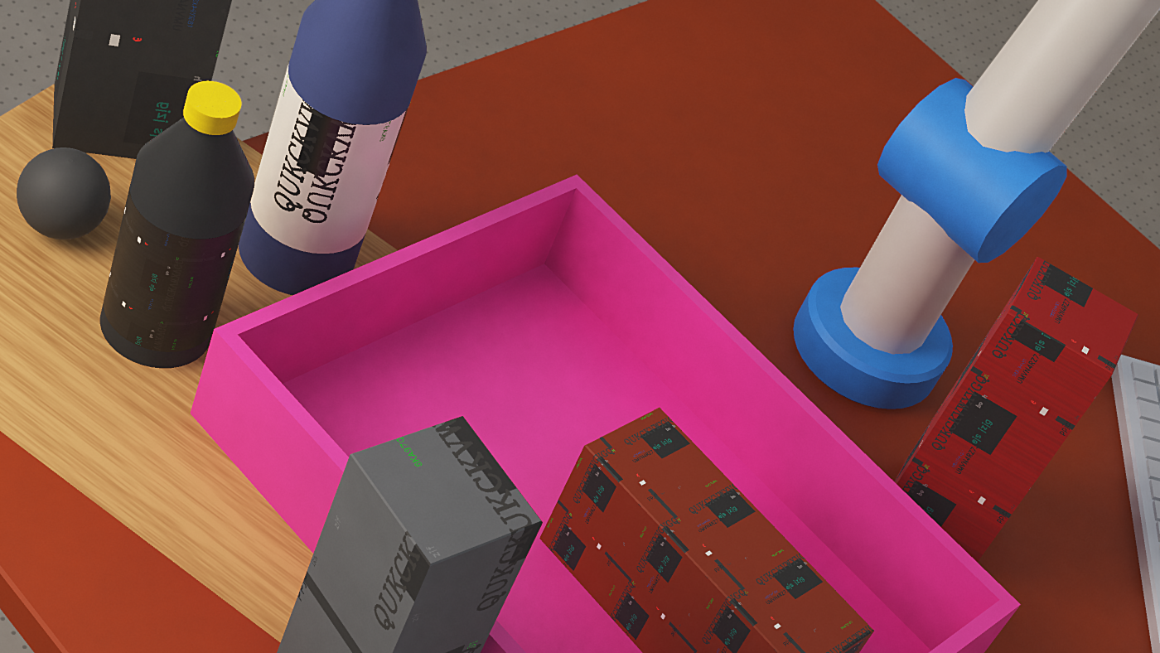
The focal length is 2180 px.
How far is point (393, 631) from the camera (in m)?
1.068
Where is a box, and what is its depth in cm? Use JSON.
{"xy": [1015, 404], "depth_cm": 131.2}
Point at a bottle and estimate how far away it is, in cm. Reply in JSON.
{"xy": [179, 234], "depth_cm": 123.1}
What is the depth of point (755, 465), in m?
1.397
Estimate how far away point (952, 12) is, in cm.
355.0
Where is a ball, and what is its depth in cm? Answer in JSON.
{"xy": [63, 193], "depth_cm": 131.7}
